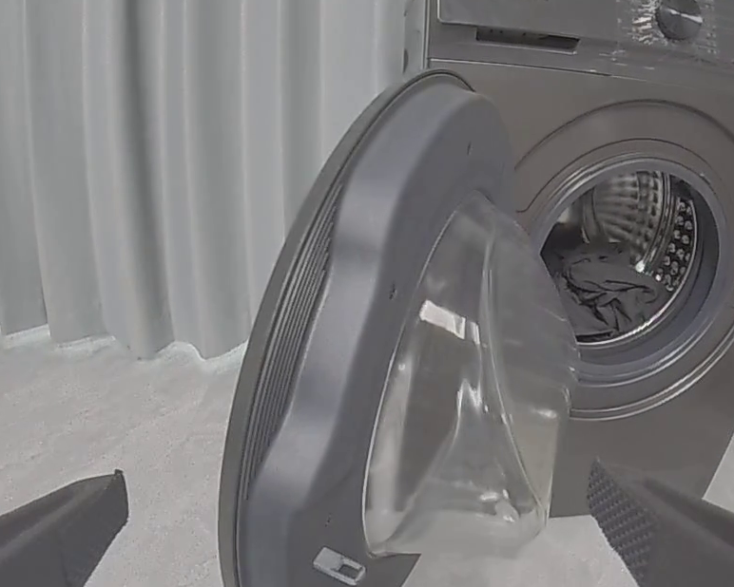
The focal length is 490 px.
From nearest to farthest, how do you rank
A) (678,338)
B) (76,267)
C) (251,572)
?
(251,572) < (678,338) < (76,267)

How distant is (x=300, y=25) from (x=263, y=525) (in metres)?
0.991

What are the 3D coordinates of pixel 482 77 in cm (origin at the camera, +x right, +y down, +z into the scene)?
(13.0, -23.6, 50.4)

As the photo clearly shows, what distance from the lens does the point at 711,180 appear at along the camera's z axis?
56.0 cm

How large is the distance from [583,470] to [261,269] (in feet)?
2.675

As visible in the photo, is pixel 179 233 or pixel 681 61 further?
pixel 179 233

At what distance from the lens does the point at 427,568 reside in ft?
2.372

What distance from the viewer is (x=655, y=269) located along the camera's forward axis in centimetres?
74.5

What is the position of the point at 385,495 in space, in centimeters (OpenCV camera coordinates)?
(1.1, 11.6, 27.6)

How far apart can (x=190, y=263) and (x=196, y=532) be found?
2.035ft

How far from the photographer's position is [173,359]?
121.6cm

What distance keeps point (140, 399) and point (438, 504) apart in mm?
964

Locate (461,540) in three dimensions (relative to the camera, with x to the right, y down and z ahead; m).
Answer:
(0.059, 0.154, 0.291)

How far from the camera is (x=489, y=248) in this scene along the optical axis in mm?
308

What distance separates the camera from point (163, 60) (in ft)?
3.104

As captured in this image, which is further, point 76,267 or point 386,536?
point 76,267

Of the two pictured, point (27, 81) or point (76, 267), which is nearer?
point (27, 81)

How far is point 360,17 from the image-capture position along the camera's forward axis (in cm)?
92.1

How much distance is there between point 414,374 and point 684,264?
25.07 inches

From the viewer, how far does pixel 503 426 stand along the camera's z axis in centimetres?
27.7

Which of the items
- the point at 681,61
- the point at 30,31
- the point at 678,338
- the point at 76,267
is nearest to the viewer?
the point at 681,61

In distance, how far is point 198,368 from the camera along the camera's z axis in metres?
1.191

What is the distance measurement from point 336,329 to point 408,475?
0.110 meters
